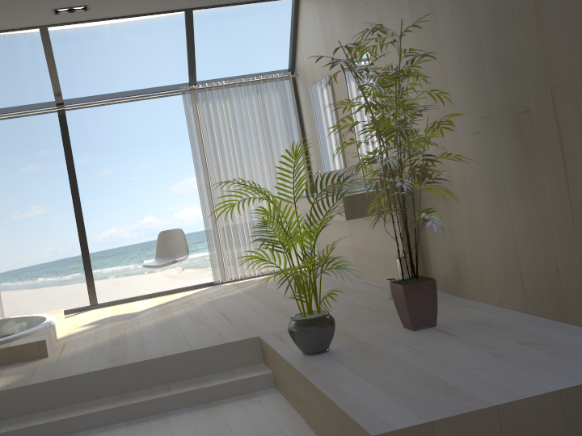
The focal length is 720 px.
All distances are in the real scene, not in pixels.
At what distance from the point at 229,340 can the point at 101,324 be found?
1946mm

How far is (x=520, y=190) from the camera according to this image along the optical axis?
3.88m

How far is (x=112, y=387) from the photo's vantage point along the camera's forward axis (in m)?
4.37

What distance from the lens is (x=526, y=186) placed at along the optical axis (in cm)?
381

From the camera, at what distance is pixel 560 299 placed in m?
3.71

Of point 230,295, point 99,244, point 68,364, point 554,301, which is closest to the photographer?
point 554,301

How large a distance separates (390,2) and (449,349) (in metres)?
2.61

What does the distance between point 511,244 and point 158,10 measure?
415 centimetres

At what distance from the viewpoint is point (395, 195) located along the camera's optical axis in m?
5.22

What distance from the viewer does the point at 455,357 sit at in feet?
11.2

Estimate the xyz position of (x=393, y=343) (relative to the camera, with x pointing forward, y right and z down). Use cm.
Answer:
(385, 54, 66)

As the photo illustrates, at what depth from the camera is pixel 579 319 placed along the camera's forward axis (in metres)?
3.59

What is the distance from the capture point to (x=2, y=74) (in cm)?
1641

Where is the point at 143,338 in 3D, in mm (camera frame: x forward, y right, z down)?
(5164, -1065, 870)

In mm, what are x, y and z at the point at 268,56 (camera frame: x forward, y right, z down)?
(17513, -550, -3985)

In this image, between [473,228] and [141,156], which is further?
[141,156]

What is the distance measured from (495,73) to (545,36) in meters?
0.49

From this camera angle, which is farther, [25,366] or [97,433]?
[25,366]

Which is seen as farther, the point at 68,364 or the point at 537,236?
the point at 68,364

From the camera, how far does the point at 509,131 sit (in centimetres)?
386

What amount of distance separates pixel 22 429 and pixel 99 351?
1.00 m

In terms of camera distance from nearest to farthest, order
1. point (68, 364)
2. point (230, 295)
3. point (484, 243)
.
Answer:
point (484, 243) → point (68, 364) → point (230, 295)

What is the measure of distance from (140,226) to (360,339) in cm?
1396
